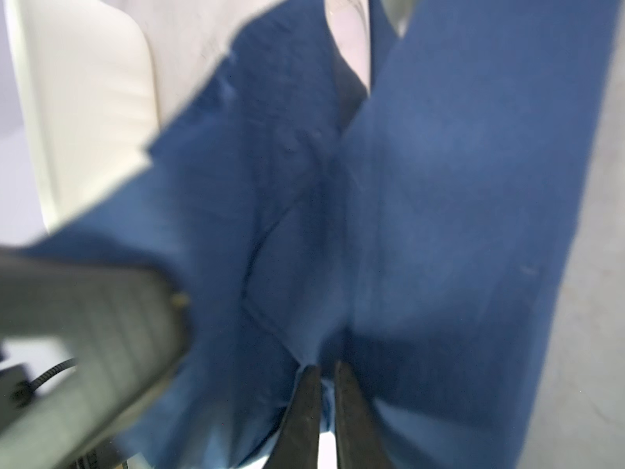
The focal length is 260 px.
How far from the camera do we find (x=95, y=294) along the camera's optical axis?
0.040 meters

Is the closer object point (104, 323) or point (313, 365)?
point (104, 323)

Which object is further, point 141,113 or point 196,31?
point 141,113

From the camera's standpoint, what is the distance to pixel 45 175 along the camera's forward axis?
154 millimetres

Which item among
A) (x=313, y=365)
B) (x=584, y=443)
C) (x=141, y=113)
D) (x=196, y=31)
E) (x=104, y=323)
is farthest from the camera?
(x=141, y=113)

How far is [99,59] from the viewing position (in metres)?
0.165

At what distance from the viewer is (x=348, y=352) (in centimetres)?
9.0

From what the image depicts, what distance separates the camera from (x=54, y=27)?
0.148 meters

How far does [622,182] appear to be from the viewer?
0.162ft

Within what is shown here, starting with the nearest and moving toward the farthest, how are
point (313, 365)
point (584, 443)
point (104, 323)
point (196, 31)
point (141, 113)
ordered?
1. point (104, 323)
2. point (584, 443)
3. point (313, 365)
4. point (196, 31)
5. point (141, 113)

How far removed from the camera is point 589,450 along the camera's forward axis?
0.200ft

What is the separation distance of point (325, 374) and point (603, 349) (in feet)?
0.240

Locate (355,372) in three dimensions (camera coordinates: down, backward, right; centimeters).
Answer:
(4.3, -8.9, 1.5)

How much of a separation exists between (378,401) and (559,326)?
5.3 centimetres

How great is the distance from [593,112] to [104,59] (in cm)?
23.4

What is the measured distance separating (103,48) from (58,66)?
2.8 centimetres

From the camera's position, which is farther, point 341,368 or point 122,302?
point 341,368

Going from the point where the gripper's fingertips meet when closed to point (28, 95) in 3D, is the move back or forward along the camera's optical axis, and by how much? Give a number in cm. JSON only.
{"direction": "forward", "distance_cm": 5.0}

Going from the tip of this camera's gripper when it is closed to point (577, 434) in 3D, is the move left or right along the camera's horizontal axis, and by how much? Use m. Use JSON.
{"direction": "right", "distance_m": 0.061}

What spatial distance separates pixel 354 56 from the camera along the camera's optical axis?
75mm

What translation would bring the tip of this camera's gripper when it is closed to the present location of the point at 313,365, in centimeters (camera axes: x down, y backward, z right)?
(-0.3, -0.2, -0.3)

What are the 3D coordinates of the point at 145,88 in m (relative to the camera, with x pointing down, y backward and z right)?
(-0.097, -0.188, -0.117)

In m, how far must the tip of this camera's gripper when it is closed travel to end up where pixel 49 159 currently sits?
0.184

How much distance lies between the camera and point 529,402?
0.210ft

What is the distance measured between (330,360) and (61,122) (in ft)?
0.627

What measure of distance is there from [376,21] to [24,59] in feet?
0.603

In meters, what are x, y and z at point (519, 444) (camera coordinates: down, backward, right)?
(0.051, -0.068, 0.054)
